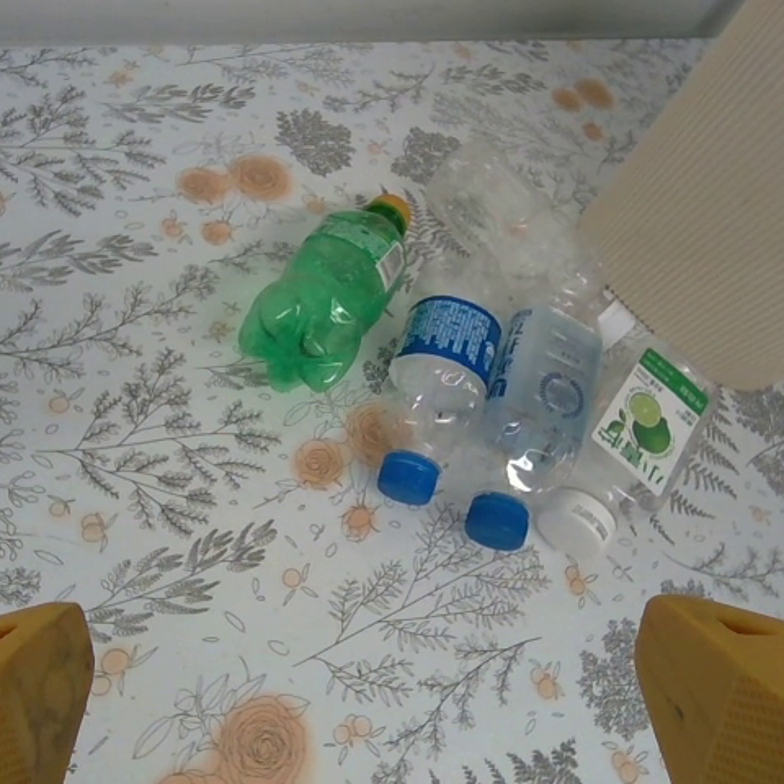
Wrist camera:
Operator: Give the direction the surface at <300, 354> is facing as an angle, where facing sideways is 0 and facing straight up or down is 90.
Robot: 21°.
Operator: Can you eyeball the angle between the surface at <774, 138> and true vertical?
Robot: 3°.
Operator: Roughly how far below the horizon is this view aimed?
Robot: 57°.
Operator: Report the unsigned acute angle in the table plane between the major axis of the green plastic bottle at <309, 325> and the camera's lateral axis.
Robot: 63°.
